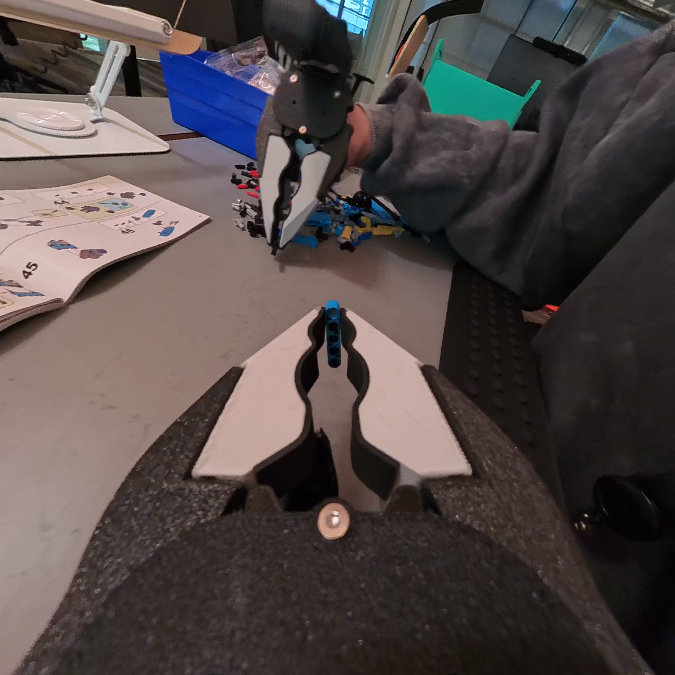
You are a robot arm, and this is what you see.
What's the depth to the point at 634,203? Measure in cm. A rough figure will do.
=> 26
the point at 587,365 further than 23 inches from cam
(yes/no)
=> no
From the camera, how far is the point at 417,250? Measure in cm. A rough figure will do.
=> 46
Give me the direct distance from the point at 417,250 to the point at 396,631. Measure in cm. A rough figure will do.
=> 48
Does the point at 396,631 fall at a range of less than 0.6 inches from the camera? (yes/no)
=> no
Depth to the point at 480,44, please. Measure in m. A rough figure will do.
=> 4.73
